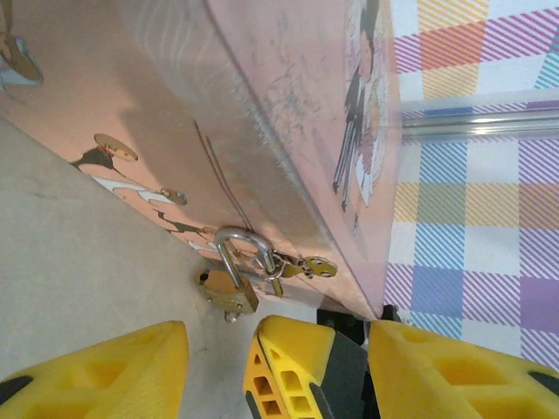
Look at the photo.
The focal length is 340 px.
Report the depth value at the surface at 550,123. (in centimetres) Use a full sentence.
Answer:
The scene depth at the surface at 550,123 is 63.3 cm.
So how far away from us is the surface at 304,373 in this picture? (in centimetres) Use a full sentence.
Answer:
The range from the camera to the surface at 304,373 is 15.9 cm.
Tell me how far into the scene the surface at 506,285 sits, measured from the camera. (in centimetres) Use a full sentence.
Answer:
From the lens, the surface at 506,285 is about 60.4 cm away.
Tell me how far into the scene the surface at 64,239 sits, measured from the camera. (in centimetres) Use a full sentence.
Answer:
The distance between the lens and the surface at 64,239 is 12.2 cm.
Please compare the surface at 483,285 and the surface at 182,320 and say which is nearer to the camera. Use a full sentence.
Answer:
Looking at the surface at 483,285 and the surface at 182,320, the camera sits closer to the surface at 182,320.
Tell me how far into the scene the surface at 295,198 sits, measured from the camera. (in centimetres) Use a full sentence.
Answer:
The range from the camera to the surface at 295,198 is 10.2 cm.
